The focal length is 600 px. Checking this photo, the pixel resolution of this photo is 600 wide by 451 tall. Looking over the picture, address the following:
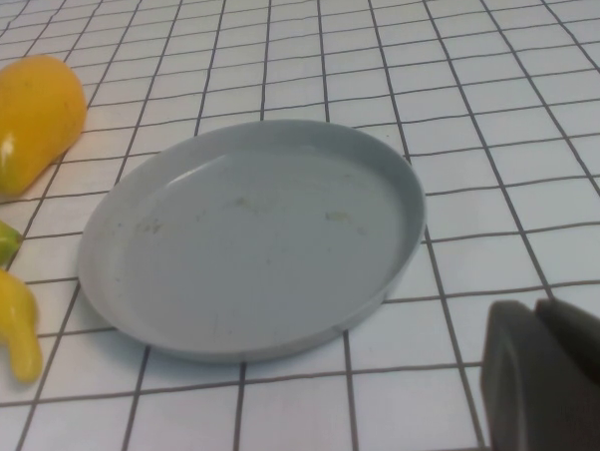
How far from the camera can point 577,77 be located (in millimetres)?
470

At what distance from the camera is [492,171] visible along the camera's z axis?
39.6 cm

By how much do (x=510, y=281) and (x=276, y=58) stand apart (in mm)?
338

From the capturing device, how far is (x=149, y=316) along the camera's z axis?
1.075 feet

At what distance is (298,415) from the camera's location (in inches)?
10.88

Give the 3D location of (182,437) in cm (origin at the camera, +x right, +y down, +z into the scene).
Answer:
(-5.3, 9.7, 27.6)

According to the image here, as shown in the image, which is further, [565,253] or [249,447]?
[565,253]

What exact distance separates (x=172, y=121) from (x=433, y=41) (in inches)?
9.60

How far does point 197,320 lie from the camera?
0.321 meters

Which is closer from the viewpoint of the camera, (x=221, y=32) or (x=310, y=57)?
(x=310, y=57)

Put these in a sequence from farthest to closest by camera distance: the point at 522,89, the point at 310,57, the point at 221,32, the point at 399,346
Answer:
the point at 221,32, the point at 310,57, the point at 522,89, the point at 399,346

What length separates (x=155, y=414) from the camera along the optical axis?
287mm

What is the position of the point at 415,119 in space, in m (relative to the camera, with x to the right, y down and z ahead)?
(0.087, -0.080, 0.457)

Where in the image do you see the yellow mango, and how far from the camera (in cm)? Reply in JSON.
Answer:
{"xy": [31, 122], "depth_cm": 43.2}

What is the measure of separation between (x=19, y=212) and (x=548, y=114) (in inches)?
15.02

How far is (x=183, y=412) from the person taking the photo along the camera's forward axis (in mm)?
286

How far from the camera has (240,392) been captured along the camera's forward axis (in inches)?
11.41

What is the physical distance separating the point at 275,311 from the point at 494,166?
0.183 m

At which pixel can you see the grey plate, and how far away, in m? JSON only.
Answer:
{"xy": [254, 232], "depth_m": 0.369}
